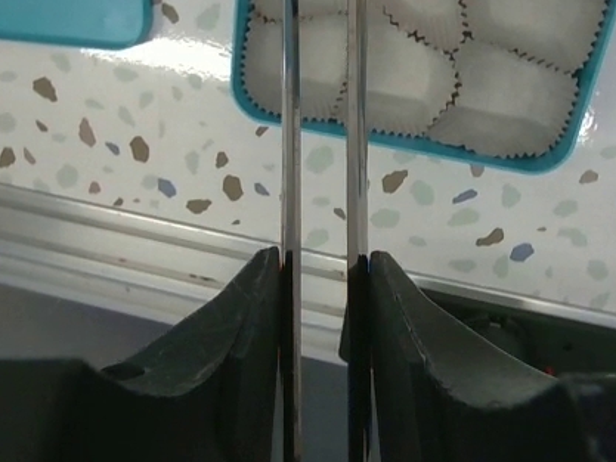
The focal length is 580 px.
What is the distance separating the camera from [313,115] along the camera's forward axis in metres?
0.339

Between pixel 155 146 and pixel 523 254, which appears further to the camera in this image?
pixel 155 146

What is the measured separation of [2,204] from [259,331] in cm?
42.6

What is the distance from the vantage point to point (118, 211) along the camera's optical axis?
433 mm

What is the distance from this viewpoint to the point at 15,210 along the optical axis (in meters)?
0.453

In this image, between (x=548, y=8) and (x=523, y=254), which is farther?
(x=523, y=254)

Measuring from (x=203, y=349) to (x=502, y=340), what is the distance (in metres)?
0.333

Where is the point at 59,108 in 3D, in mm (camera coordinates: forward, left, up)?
(406, 173, 86)

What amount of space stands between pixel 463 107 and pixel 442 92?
14 millimetres

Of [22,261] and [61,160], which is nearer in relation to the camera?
[61,160]

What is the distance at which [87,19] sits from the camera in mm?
369

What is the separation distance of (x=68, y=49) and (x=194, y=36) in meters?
0.091

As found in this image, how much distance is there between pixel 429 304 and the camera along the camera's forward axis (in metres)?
0.103

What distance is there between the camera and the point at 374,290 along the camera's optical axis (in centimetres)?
12.0

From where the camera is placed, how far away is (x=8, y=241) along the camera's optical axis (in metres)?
0.467

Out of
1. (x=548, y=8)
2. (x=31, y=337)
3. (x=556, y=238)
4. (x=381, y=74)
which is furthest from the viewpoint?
(x=31, y=337)

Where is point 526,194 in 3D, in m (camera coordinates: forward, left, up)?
(0.358, -0.137, 0.023)

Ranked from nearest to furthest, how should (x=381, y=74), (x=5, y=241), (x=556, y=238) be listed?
(x=381, y=74)
(x=556, y=238)
(x=5, y=241)

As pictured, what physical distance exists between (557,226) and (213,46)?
24.6 centimetres

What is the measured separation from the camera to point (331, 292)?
1.373 feet

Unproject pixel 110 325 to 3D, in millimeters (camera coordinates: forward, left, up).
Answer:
(480, 159, -76)

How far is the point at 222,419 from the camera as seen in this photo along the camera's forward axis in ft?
0.210

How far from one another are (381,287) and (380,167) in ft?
0.871
